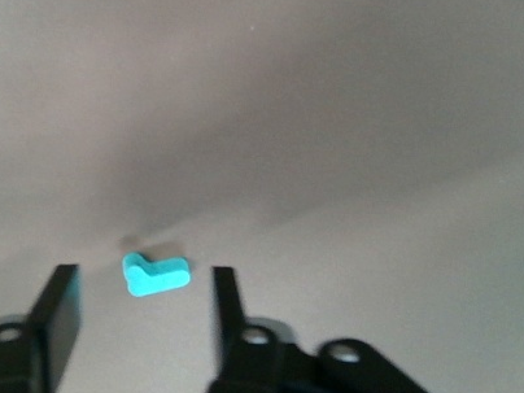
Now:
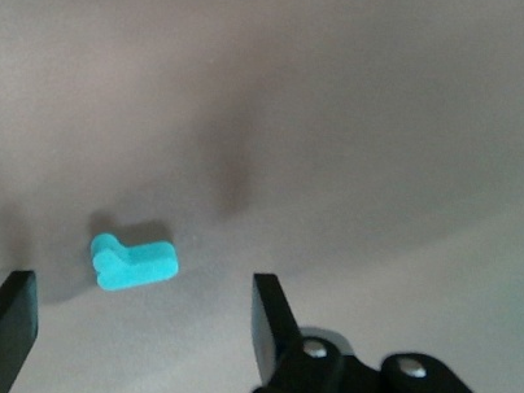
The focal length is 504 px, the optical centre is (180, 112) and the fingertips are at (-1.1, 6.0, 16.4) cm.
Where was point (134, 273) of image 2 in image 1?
[156, 283]
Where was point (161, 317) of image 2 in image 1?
[180, 316]
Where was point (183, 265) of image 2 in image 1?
[195, 274]
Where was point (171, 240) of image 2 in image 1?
[184, 256]
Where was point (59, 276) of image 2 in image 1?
[100, 285]
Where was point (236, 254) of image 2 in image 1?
[238, 263]
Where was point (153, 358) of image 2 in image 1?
[176, 350]
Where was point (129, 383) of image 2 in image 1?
[158, 370]
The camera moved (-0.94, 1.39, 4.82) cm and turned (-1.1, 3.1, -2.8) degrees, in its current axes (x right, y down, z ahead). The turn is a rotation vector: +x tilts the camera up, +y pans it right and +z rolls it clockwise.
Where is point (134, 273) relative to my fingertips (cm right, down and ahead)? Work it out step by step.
In image 1: (156, 283)
Lens distortion: small
Without the rotation = (156, 283) rotated by (1.1, -3.1, 2.8) degrees = (121, 271)
Shift in x = 121 - 134 = -13 px
Pixels from centre = 121 - 180 = -59 px
Depth = (focal length · move right - pixels from centre · move ahead) / shift = (504 · (-0.94) - (-59) · 4.82) / (-13) = (-473.76 - (-284.38)) / (-13) = -189.38 / (-13) = 14.6 cm
Right of the camera = (x - centre x) · depth / focal length = (134 - 180) · 14.6 / 504 = -1.3 cm
Down from the camera = (y - centre y) · depth / focal length = (273 - 112) · 14.6 / 504 = 4.7 cm
From the fingertips = (right, down, depth) - fingertips = (-1.3, 4.7, 14.6) - (-1.1, 6.0, 16.4) = (-0.2, -1.3, -1.8) cm
Is that point where the fingertips would close? maybe
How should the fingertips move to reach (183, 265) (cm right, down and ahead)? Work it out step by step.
In image 1: (195, 274)
Lens distortion: small
Without the rotation = (195, 274) rotated by (1.1, -3.1, 2.8) degrees = (160, 263)
Shift in x = 160 - 183 = -23 px
Pixels from centre = 160 - 180 = -20 px
Depth = (focal length · move right - pixels from centre · move ahead) / shift = (504 · (-0.94) - (-20) · 4.82) / (-23) = (-473.76 - (-96.4)) / (-23) = -377.36 / (-23) = 16.4 cm
Right of the camera = (x - centre x) · depth / focal length = (183 - 180) · 16.4 / 504 = 0.1 cm
Down from the camera = (y - centre y) · depth / focal length = (265 - 112) · 16.4 / 504 = 5.0 cm
From the fingertips = (right, down, depth) - fingertips = (0.1, 5.0, 16.4) - (-1.1, 6.0, 16.4) = (1.2, -1.0, 0.0) cm
Is that point where the fingertips would close? yes
